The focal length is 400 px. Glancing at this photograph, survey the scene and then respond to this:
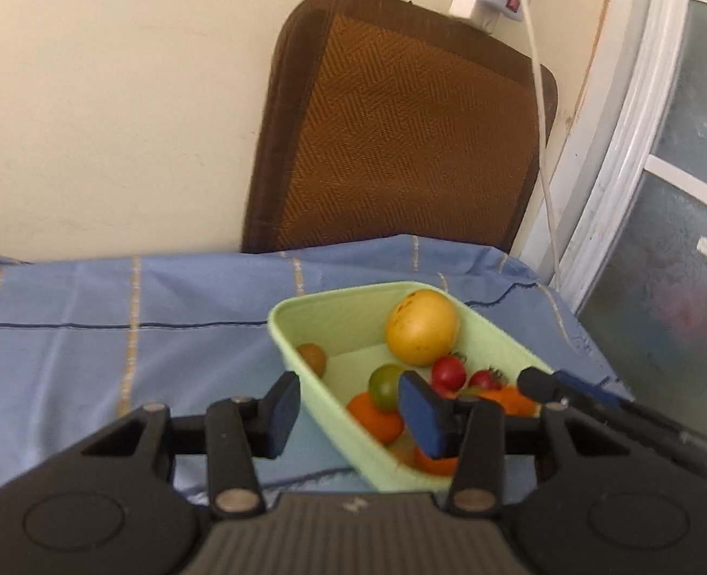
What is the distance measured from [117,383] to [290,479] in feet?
0.431

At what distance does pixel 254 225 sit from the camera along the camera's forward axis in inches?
15.07

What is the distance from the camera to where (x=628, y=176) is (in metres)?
0.427

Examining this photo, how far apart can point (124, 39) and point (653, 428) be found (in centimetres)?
44.8

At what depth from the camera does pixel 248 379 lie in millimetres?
268

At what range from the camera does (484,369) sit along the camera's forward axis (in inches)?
11.39

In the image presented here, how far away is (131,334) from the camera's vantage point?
278 mm

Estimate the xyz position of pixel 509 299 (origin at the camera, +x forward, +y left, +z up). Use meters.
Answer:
(0.449, -0.184, -0.014)

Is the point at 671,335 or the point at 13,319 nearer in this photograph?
the point at 13,319

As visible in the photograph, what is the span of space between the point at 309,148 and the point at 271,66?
87 millimetres

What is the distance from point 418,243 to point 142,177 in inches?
12.16

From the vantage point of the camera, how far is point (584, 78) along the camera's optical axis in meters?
0.456

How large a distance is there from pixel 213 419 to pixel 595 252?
546mm

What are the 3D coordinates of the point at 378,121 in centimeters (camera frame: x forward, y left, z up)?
(36.7, -2.4, 16.2)

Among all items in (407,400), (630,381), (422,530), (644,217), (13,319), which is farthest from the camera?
(630,381)

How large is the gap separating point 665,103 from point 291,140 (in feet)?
1.571

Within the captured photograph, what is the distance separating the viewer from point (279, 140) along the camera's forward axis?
0.339 m

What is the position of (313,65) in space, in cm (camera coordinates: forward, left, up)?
(30.5, 3.4, 18.9)

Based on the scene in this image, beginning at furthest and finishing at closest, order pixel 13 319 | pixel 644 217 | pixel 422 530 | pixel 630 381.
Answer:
pixel 630 381 > pixel 644 217 > pixel 13 319 > pixel 422 530

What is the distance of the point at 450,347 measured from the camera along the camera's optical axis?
0.303 m

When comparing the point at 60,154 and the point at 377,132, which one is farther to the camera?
the point at 377,132

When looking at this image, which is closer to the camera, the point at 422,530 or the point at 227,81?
the point at 422,530

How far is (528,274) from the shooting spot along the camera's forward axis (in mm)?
516
